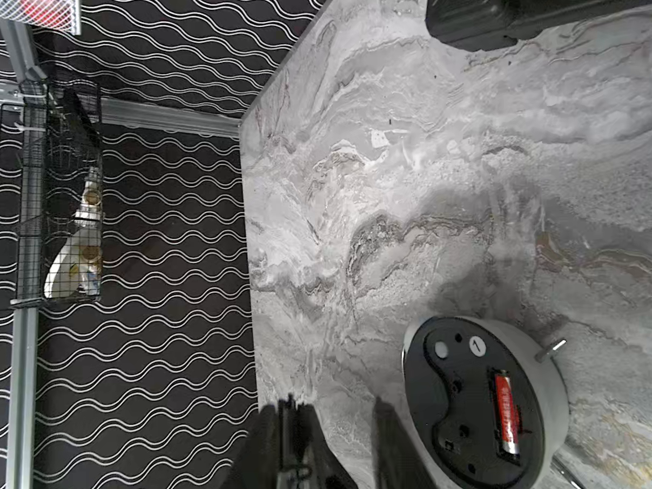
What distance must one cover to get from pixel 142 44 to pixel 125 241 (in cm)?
36.1

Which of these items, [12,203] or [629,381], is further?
[12,203]

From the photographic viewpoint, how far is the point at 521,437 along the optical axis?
24.6 cm

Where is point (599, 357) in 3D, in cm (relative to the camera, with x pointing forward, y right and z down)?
(24.9, 18.5, 7.1)

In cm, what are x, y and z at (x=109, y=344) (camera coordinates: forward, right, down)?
(70.8, -41.2, 17.5)

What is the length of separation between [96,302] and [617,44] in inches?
32.44

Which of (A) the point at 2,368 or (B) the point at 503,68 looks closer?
(B) the point at 503,68

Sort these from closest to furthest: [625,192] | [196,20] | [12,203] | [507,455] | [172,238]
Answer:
[625,192] → [507,455] → [196,20] → [12,203] → [172,238]

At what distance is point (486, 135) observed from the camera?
0.31 metres

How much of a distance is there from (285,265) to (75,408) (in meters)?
0.44

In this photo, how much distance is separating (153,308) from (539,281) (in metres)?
0.71

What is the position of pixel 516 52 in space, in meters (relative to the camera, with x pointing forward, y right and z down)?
(0.285, 0.156, -0.147)

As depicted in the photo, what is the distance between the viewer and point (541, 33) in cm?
26.7

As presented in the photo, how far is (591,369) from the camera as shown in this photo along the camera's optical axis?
25.3 cm

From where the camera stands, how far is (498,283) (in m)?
0.31

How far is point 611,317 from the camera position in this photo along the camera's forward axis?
24.2cm

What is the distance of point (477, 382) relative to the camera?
0.891 feet

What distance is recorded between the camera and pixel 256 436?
3.32 inches

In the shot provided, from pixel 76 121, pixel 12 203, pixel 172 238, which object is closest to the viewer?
pixel 76 121

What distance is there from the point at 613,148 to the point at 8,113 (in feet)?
2.98

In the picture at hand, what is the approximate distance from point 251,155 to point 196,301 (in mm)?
319

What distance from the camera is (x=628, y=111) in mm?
227
